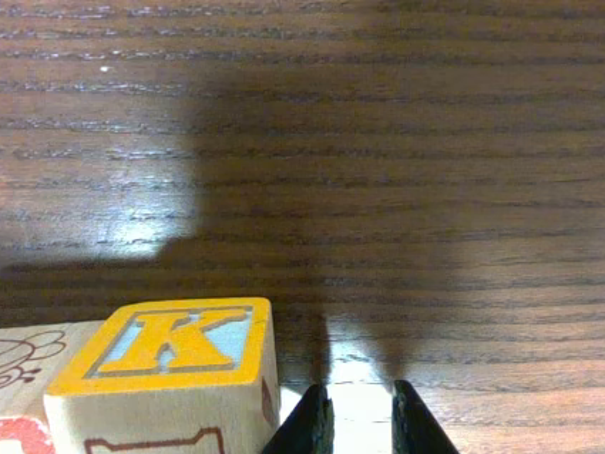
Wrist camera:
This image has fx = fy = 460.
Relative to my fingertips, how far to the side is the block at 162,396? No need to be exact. left: 3 centimeters
